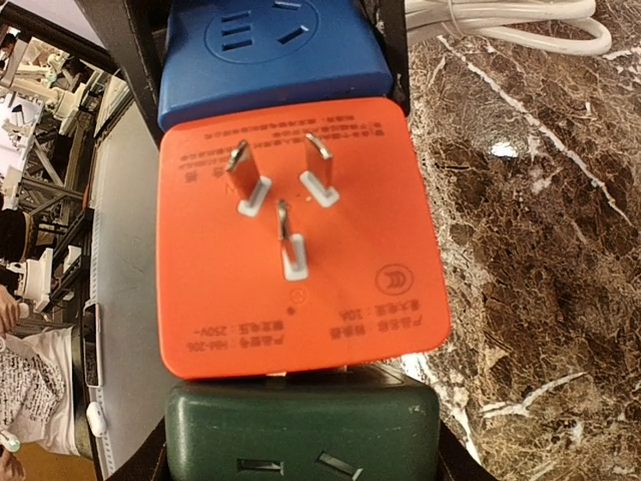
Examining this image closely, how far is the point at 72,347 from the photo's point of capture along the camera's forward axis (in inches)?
28.77

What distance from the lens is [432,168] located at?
0.241 meters

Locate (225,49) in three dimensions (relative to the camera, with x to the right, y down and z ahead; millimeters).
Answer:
(-22, -50, 79)

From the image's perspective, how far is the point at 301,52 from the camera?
2.97 inches

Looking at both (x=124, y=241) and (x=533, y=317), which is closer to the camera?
(x=533, y=317)

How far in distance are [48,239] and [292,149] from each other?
3.134m

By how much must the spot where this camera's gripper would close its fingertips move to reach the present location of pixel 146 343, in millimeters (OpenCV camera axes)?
(-220, 84, 317)

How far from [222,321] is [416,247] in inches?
1.61

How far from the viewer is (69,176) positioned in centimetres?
298.5

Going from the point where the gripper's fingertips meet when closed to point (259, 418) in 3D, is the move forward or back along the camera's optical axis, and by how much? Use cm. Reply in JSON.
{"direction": "back", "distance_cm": 3.7}

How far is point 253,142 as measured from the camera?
0.074 m

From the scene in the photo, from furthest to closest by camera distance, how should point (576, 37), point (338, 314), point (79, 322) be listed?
point (79, 322) > point (576, 37) > point (338, 314)

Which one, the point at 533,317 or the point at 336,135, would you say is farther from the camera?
the point at 533,317

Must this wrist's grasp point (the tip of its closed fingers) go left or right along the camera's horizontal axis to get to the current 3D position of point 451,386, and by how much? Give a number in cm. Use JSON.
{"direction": "right", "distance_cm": 9.2}

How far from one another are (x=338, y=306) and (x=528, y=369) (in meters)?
0.183

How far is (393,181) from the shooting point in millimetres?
71

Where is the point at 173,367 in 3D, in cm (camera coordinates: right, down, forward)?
(-2.7, 2.5, 6.2)

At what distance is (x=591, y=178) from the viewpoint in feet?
0.560

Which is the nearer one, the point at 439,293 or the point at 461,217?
the point at 439,293

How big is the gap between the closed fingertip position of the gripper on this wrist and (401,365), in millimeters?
149

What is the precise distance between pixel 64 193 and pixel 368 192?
369.6cm

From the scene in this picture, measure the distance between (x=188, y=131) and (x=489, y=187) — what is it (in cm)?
20.5

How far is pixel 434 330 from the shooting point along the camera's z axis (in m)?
0.063

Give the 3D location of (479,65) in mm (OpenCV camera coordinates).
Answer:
(136, -142, 231)

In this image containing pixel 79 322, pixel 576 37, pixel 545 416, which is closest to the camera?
pixel 545 416

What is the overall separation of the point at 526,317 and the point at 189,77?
0.216 metres

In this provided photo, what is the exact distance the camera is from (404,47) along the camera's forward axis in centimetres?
8.1
